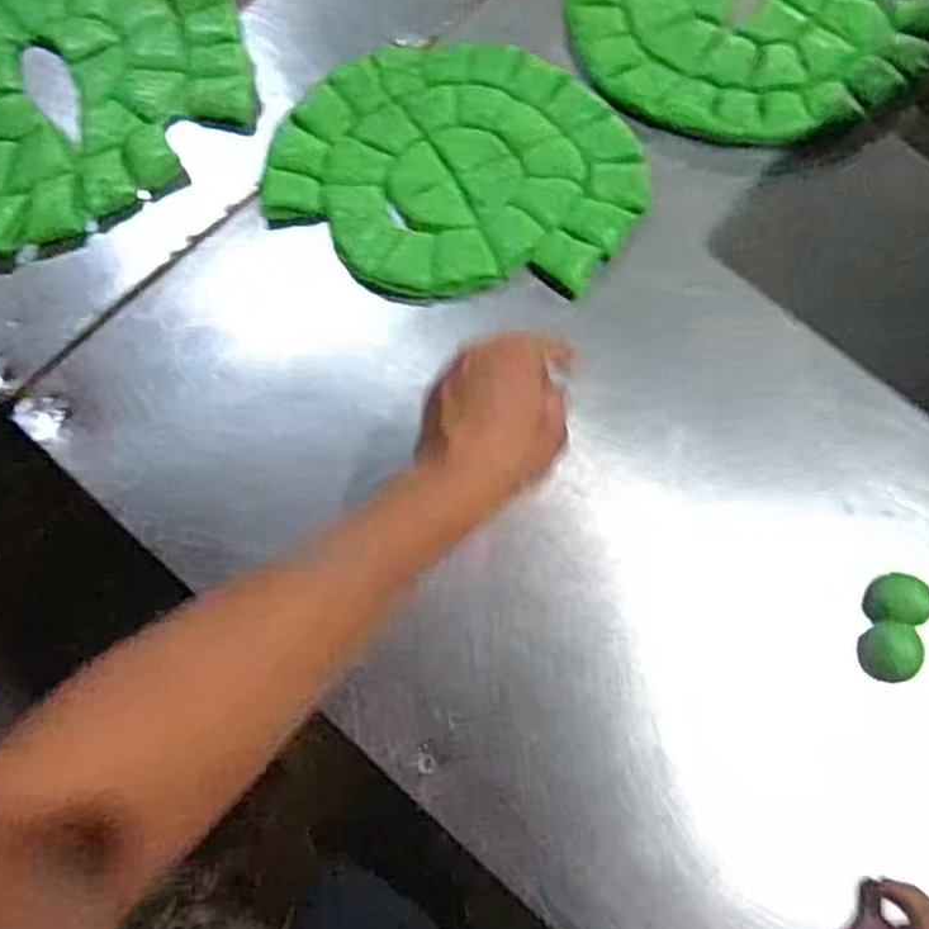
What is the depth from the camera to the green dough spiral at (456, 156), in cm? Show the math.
Edges: (260, 180), (649, 168)
Physical size across the view ≈ 29.0 cm
Apparent size = √((649 − 260)² + (180 − 168)²) = 389 px
Focal length ≈ 890 px
Depth = focal length × physical size / apparent size = 890 × 29.0 / 389 = 66.3 cm
